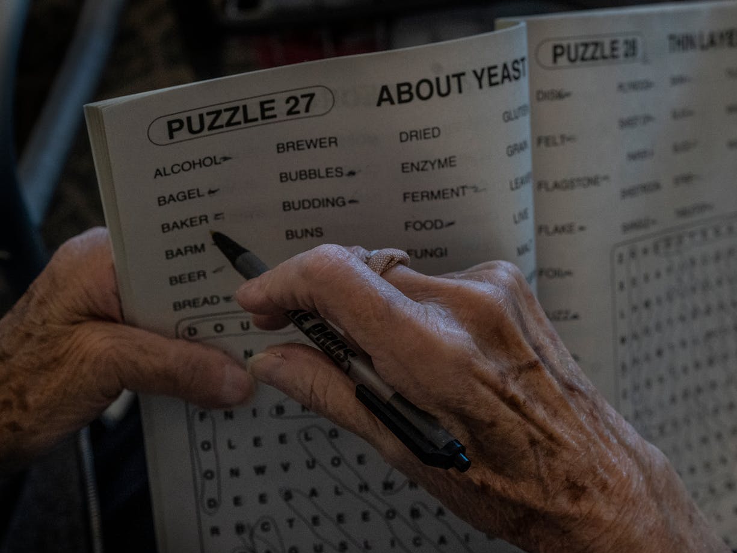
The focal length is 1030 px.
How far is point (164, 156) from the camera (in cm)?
44.5
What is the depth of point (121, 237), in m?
0.455
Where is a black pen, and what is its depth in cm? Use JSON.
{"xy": [363, 375], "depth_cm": 40.8}
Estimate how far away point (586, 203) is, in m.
0.551
